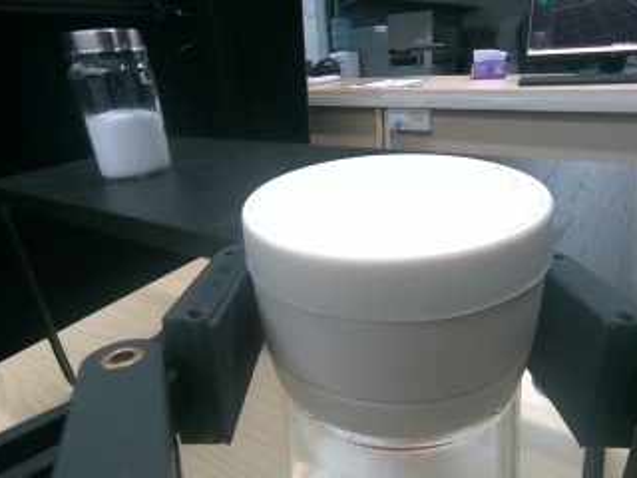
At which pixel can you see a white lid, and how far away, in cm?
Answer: (399,289), 6.1 cm
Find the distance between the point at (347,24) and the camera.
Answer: Roughly 473.5 cm
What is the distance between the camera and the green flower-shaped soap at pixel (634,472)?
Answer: Not visible
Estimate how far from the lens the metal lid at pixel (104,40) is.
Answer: Roughly 29.5 cm
